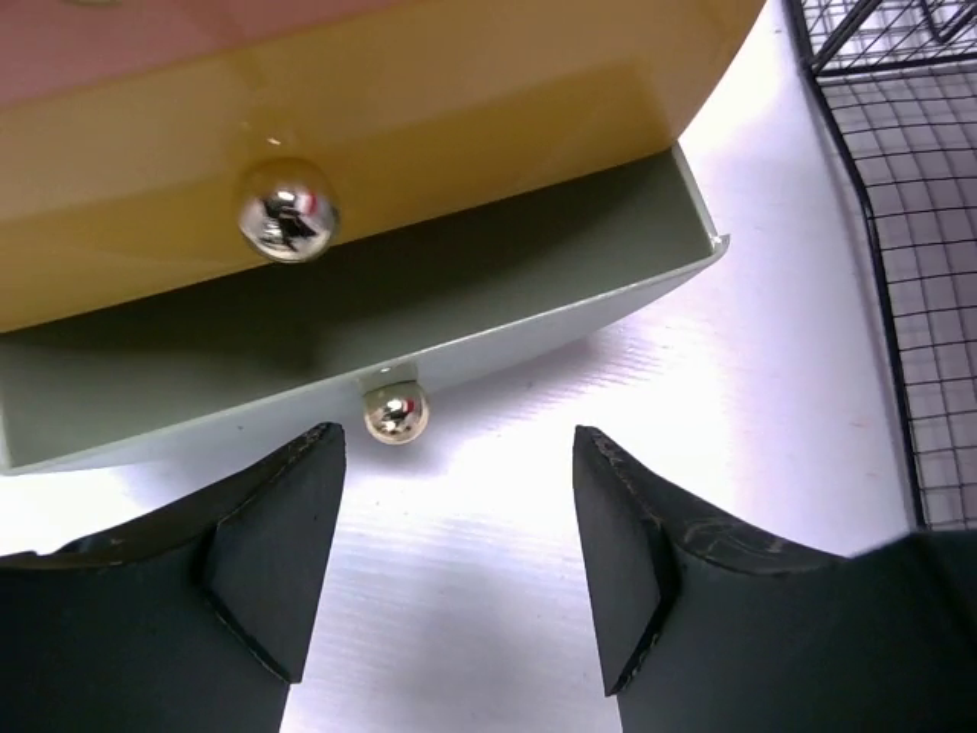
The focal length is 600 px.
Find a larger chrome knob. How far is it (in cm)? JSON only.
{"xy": [286, 220], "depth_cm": 12.7}
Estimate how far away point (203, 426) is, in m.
0.177
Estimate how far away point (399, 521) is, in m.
0.254
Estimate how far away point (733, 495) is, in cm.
25.2
